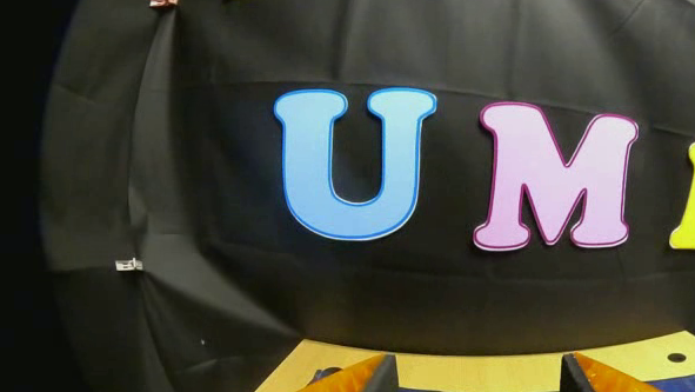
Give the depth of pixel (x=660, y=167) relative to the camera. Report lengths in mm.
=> 572
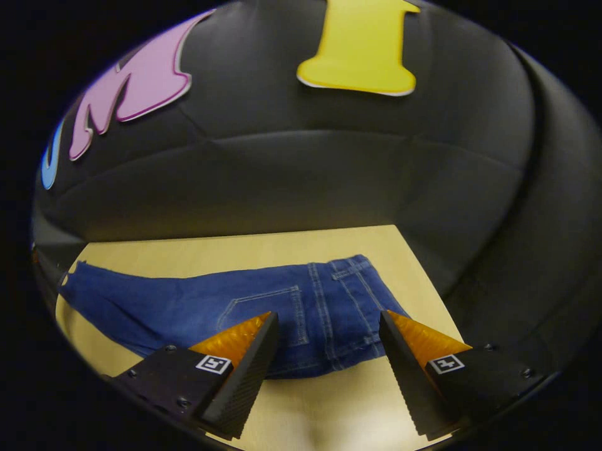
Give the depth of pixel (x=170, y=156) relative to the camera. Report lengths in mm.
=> 222
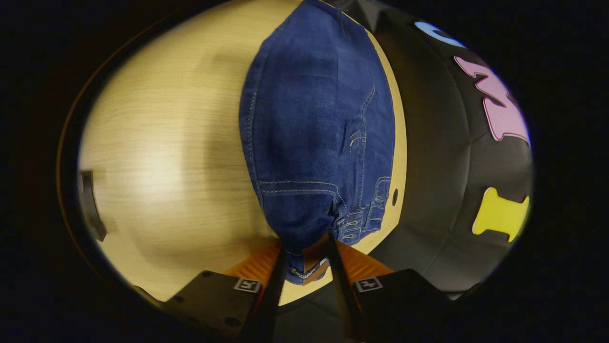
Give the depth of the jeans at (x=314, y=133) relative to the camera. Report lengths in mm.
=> 96
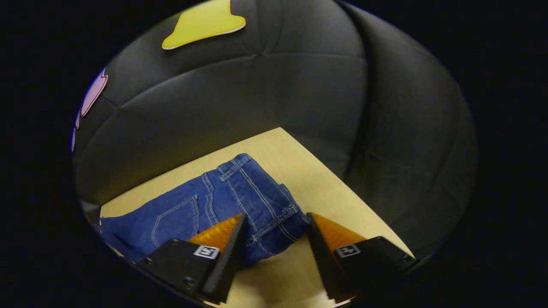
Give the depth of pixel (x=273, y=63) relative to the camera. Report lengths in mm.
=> 195
